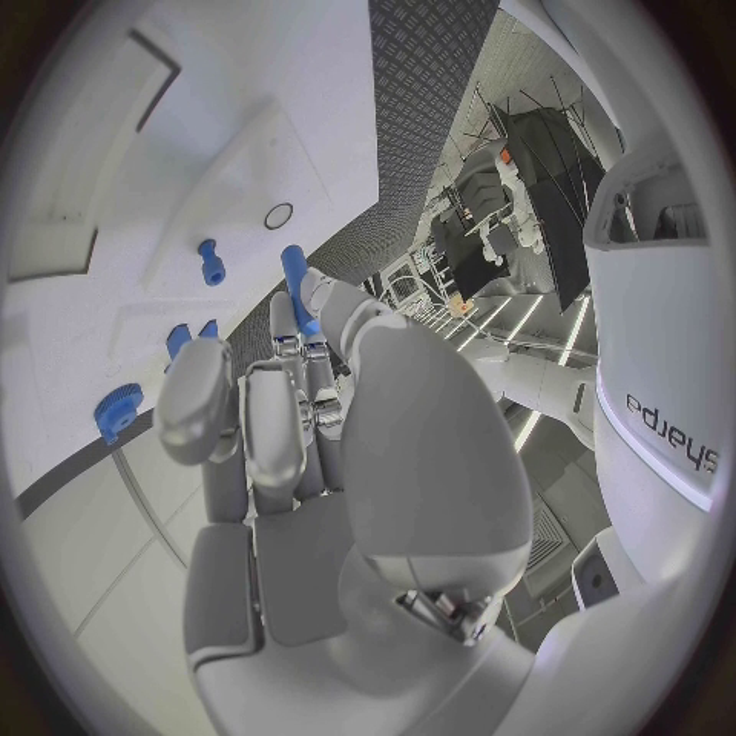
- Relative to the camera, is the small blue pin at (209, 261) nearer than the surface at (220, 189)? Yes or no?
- No
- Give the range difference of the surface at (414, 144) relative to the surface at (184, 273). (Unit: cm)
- 5 centimeters
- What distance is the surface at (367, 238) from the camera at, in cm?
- 30 centimeters
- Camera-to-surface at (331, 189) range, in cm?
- 14 centimeters
